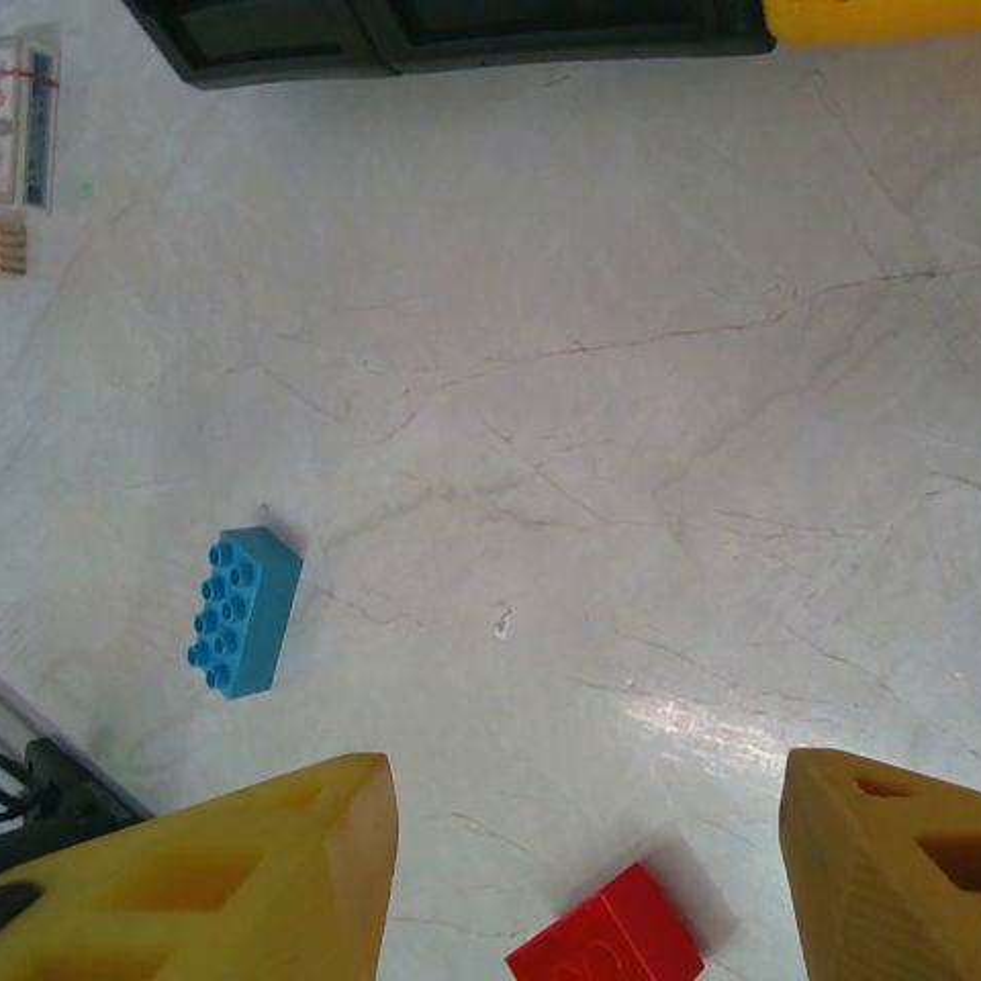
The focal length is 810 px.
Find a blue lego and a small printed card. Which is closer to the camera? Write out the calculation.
Blue lego: pixel (242, 608), depth ≈ 31.5 cm
Small printed card: pixel (13, 92), depth ≈ 42.9 cm
Depths: 31.5 < 42.9
Closer: blue lego
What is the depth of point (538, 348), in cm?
24.6
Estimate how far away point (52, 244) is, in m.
0.452
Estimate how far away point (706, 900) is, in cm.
21.9
